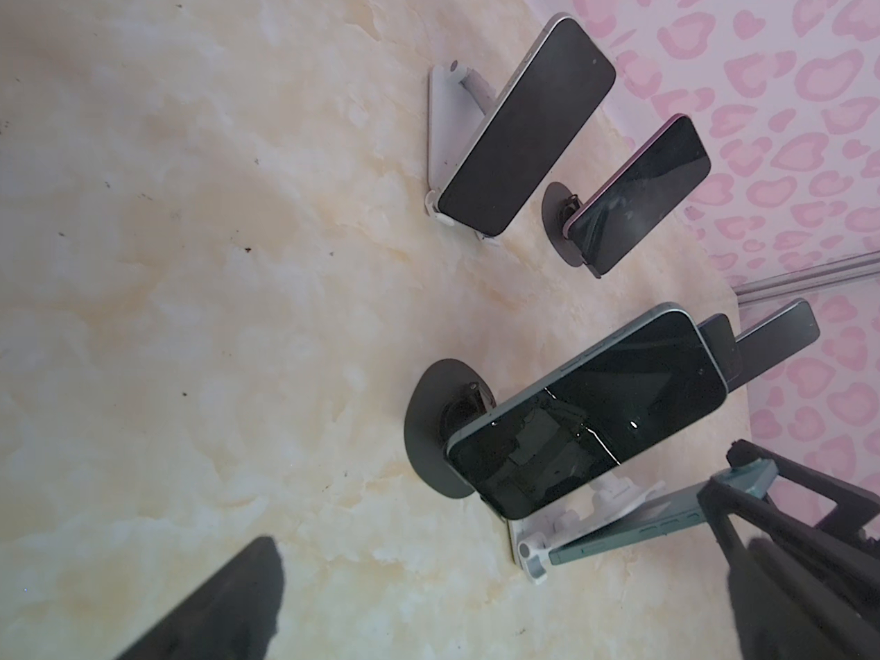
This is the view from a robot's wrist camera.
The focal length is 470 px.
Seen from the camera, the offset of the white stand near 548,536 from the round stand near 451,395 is 2.7 inches to the right, 4.0 inches down and 0.9 inches forward.
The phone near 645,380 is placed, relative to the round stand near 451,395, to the right in this shot.
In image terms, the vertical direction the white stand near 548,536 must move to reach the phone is up.
